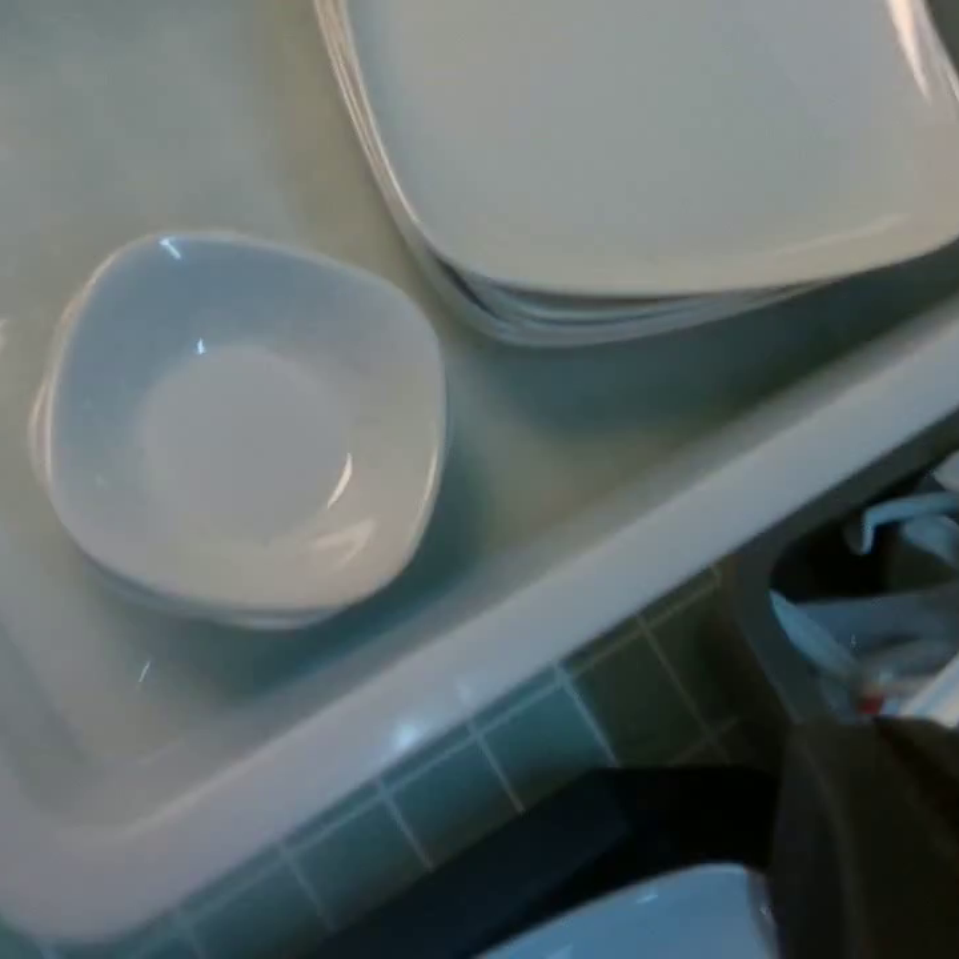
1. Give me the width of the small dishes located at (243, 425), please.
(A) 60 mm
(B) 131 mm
B
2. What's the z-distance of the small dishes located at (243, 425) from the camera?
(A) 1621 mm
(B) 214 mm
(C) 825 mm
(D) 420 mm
D
